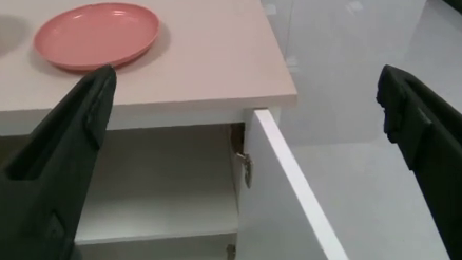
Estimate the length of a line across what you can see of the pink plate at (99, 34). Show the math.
True span: about 16.3 cm
Endpoints: (34, 45), (158, 26)
Apparent span = sqrt((158 - 34)^2 + (45 - 26)^2) = 125 px
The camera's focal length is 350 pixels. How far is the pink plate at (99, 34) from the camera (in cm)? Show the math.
Distance from the camera = focal length * true span / apparent span = 350 * 16.3 / 125 = 45.6 cm
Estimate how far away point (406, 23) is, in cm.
104.9
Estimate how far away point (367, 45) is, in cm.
110.1
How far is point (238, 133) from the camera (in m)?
0.498
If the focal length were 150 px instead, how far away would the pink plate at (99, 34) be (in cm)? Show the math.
Distance from the camera = focal length * true span / apparent span = 150 * 16.3 / 125 = 19.6 cm
